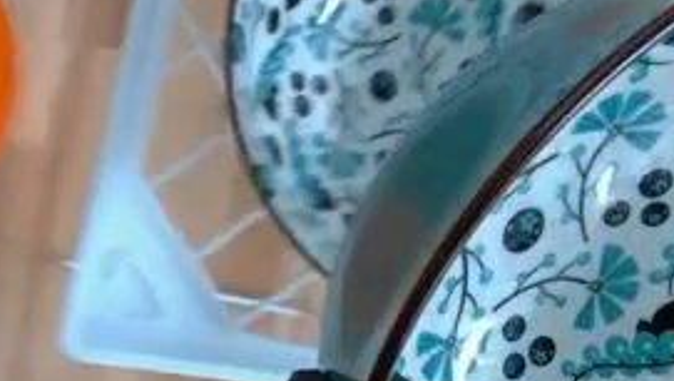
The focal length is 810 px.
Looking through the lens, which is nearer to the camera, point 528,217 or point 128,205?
point 528,217

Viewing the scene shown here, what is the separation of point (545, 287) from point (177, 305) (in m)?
0.113

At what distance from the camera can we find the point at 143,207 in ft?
0.749

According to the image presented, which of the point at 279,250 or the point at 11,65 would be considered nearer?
the point at 11,65

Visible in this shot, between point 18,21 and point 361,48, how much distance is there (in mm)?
193

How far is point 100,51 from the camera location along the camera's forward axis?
365 mm

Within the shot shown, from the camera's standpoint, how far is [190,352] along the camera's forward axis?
0.759 ft

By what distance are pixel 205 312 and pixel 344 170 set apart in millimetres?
60

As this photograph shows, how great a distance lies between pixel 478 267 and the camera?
0.502ft

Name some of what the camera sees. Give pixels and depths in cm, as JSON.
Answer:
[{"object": "rack bowl", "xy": [421, 26], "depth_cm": 23.5}]

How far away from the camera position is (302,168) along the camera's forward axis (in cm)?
20.7

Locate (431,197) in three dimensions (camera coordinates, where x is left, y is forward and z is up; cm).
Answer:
(-1.1, 10.1, -0.1)

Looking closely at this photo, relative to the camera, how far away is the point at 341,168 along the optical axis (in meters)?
0.220

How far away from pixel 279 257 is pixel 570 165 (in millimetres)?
261

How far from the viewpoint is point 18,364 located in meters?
0.353

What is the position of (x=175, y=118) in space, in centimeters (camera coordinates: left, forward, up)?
(7.6, 37.9, 3.3)

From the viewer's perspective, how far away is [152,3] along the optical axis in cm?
22.7

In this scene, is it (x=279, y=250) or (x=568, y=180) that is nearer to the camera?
(x=568, y=180)
